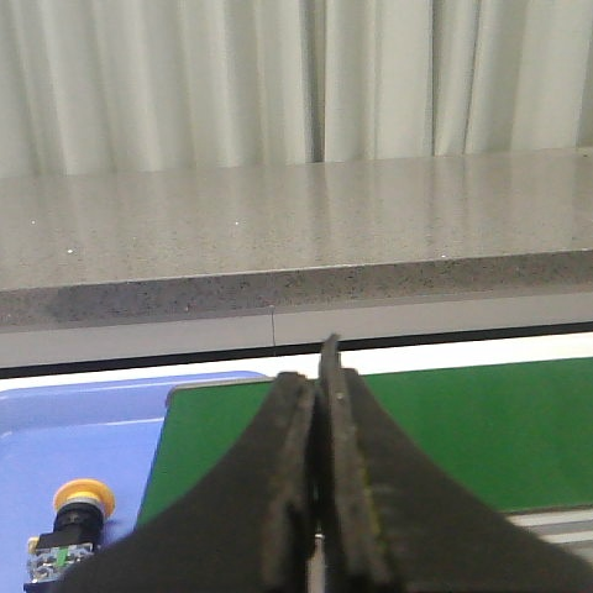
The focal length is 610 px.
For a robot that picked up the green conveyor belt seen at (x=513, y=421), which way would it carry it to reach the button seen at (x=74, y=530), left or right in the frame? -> left
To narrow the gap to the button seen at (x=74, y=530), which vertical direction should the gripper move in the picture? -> down
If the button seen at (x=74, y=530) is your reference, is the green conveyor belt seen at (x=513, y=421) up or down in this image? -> up
